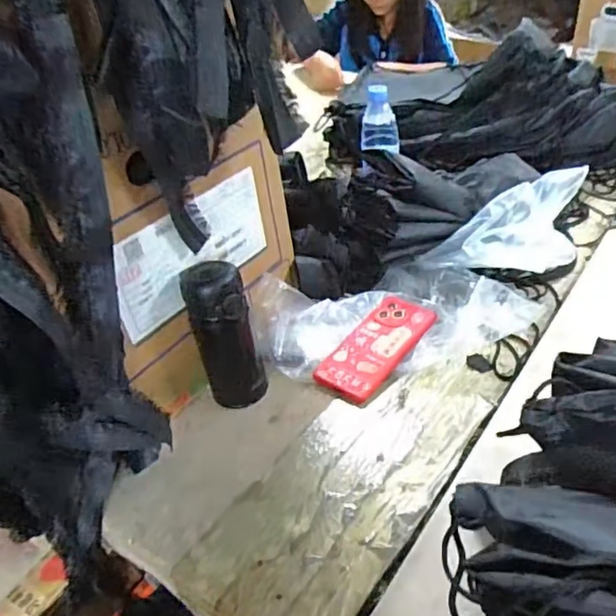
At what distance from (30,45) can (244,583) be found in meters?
0.424

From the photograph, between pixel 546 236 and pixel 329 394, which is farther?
pixel 546 236

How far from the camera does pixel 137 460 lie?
1.953 ft

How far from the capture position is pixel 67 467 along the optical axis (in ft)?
1.772

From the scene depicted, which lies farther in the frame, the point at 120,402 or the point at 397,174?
the point at 397,174

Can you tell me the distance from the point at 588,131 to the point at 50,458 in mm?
912

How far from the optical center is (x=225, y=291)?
579mm

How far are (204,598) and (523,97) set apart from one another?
3.044 feet

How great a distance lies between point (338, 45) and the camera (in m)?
1.565

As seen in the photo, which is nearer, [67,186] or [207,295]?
[67,186]

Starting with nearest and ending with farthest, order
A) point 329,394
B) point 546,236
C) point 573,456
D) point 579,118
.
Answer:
1. point 573,456
2. point 329,394
3. point 546,236
4. point 579,118

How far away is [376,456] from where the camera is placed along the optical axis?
1.855ft

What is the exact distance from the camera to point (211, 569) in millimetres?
494

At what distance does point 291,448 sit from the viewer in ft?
1.960

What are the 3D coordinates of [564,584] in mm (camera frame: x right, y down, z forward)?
(129, 140, 258)

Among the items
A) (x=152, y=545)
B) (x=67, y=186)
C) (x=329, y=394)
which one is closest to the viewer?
(x=67, y=186)

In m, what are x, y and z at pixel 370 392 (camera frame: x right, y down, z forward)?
(0.074, 0.099, 0.636)

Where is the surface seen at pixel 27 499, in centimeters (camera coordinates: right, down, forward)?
(-24.8, 17.7, 53.3)

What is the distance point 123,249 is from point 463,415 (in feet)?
1.214

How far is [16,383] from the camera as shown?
47.6 cm

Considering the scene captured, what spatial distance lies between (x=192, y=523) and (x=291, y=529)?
0.093 m

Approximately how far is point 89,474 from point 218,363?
0.164 metres

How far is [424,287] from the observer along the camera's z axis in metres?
0.751
